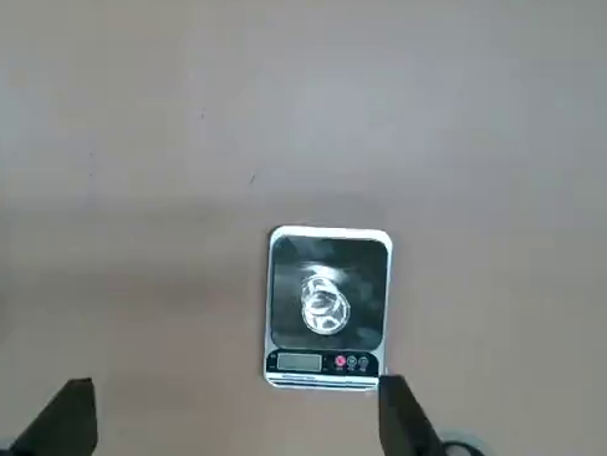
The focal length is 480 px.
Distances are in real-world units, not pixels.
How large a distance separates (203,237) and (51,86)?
0.26m

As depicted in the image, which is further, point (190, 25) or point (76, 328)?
point (76, 328)

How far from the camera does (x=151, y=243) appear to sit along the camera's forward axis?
582 millimetres

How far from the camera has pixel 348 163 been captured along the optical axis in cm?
58.6

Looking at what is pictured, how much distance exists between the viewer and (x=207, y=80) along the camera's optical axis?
0.56 m

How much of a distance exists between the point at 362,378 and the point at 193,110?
388 mm

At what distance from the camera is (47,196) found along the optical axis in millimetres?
564

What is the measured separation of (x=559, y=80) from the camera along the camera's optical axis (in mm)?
589

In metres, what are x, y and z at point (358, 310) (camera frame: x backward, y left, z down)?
(-0.590, -0.066, 0.099)

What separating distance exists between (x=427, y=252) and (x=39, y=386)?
20.48 inches

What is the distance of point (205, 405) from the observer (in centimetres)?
61.7

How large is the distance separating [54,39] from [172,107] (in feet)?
0.53

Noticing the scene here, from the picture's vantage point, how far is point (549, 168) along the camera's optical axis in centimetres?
60.5

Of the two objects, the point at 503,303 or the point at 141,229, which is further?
the point at 503,303

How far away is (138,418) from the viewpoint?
613mm

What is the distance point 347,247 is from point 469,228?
157 mm

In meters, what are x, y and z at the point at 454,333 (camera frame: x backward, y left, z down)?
(-0.627, -0.190, 0.132)

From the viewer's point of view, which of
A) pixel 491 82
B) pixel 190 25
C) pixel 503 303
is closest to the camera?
pixel 190 25

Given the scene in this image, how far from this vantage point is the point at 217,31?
551mm

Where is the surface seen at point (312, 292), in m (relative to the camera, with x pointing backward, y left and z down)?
(-0.583, -0.010, 0.076)

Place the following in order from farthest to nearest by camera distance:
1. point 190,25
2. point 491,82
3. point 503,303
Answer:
point 503,303 > point 491,82 > point 190,25

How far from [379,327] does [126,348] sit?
317mm
